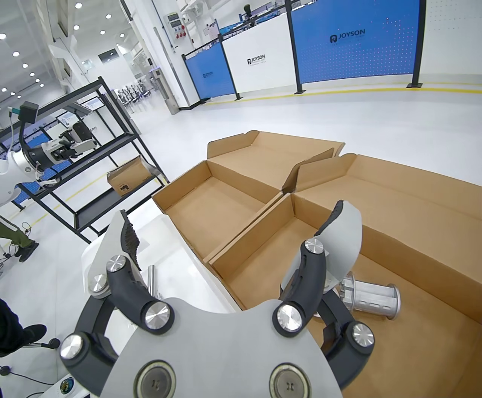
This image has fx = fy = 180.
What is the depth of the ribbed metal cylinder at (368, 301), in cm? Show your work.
Real span ≈ 3.8 cm
Edges: (365, 312), (373, 284)
Span in the image = √((373 − 365)² + (312 − 284)²) = 29 px
Depth = focal length × real span / span in the image = 180 × 3.8 / 29 = 23.6 cm
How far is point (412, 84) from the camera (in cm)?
166.9
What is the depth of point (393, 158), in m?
1.150
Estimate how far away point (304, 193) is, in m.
0.358
